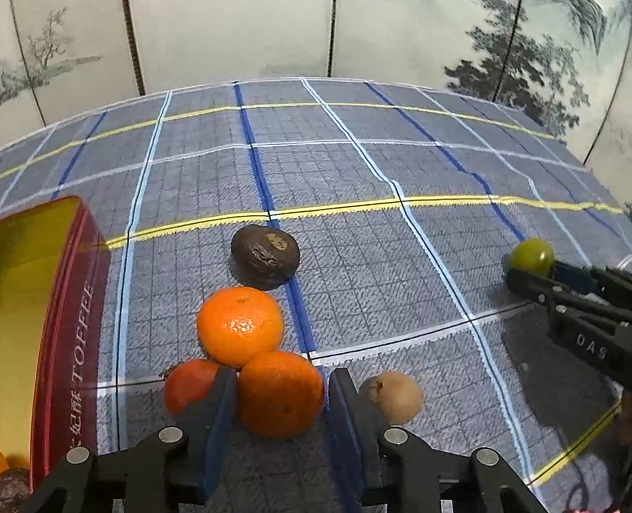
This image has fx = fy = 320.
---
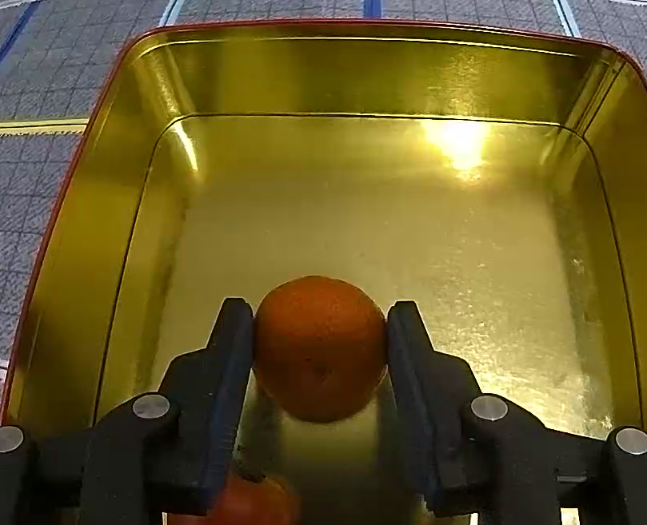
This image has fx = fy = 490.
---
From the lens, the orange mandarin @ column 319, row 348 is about 11.4 centimeters away.
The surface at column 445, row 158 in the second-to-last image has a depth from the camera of 31.3 centimeters.
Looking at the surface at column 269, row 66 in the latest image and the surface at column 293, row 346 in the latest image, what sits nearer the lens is the surface at column 293, row 346 in the latest image.
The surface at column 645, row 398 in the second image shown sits 13.1 centimeters from the camera.
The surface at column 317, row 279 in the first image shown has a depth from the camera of 18.6 centimeters.
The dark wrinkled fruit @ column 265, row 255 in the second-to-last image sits 16.1 centimeters from the camera.
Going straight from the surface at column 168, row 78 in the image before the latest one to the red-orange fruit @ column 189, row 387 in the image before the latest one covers 80.9 centimeters.
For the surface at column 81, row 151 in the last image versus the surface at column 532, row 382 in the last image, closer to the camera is the surface at column 81, row 151 in the last image.
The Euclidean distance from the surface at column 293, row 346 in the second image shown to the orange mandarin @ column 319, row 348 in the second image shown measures 0.6 centimeters.
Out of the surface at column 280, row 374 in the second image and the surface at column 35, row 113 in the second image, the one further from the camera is the surface at column 35, row 113 in the second image.
